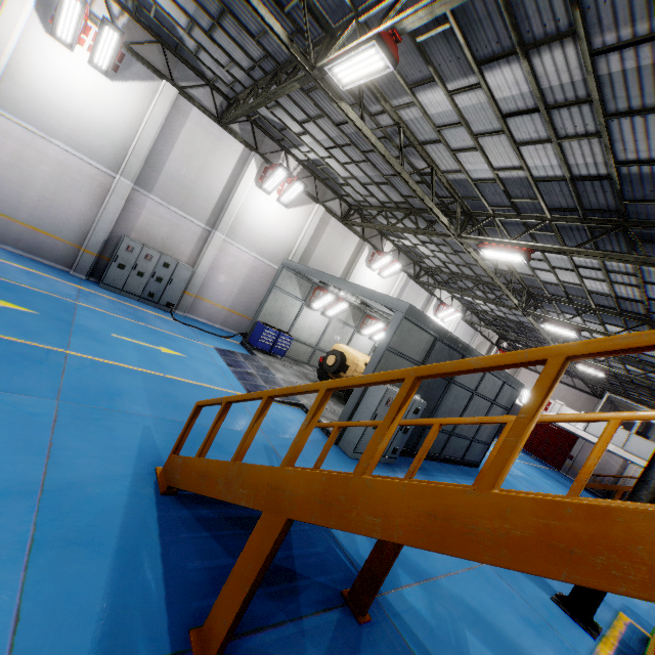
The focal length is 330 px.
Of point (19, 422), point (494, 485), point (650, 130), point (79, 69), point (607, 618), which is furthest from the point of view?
point (79, 69)

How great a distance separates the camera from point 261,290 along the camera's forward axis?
17047mm

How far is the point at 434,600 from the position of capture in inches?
205

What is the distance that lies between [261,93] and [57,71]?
22.1ft

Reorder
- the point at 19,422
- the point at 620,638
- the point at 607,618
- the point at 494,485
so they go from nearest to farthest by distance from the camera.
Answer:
1. the point at 494,485
2. the point at 19,422
3. the point at 620,638
4. the point at 607,618

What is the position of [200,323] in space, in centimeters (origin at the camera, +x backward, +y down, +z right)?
(-1523, -17, -593)

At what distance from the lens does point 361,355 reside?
13.7 m

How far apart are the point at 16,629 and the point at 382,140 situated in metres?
12.8

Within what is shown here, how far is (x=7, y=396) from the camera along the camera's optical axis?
477 cm

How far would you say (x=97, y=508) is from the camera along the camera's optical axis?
150 inches

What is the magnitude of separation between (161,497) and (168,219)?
1236 cm

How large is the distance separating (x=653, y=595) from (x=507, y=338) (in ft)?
115

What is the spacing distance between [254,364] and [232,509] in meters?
7.97

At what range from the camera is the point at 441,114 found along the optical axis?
852 centimetres

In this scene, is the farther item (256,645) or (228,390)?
(228,390)

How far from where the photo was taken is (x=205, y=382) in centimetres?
895

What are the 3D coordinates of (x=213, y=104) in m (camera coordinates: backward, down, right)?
(-13.32, -9.05, -4.64)

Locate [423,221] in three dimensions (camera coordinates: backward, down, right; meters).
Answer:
(-15.62, -5.05, 4.57)

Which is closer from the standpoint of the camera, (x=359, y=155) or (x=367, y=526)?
(x=367, y=526)

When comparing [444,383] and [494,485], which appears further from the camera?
[444,383]

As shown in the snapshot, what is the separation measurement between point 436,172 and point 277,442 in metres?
9.70

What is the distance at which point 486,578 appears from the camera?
6.59m

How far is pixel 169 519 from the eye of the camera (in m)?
4.15
